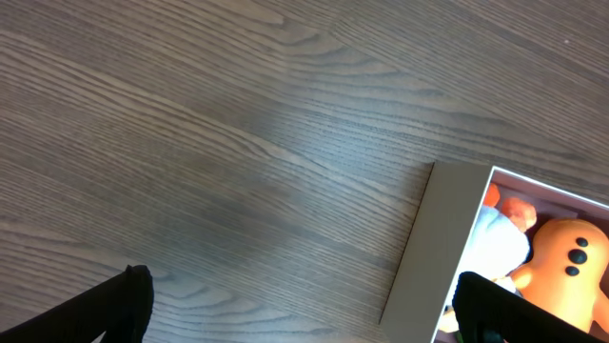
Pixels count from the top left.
What distance along the pointing axis separates the jaws from the orange toy located at (557, 280) (centimetres)? No need to be exact. Return JSON.
=> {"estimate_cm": 15}
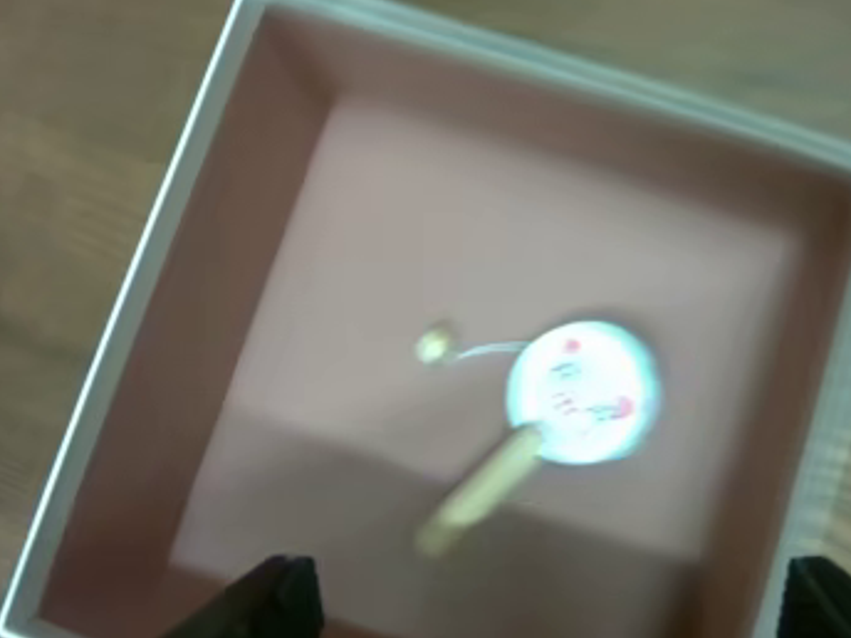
What distance along the pointing axis separates the jaws from the box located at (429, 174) (centimetres)? No need to be exact. Return JSON.
=> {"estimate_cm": 23}
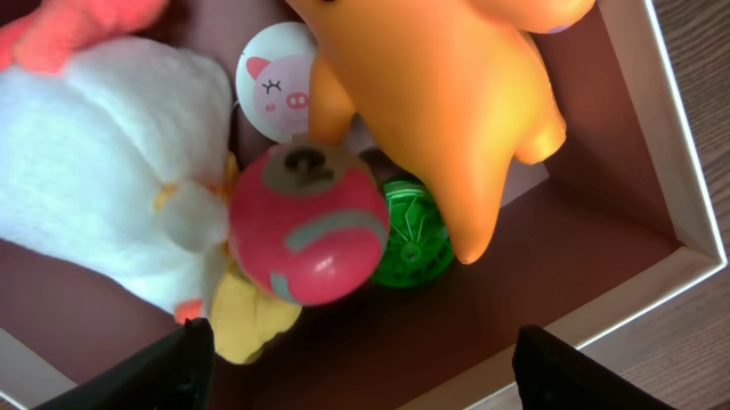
What distance along the pointing axis separates the jaws from the orange toy located at (427, 66) (centimetres)? No need to be exact. Return JSON.
=> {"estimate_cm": 4}
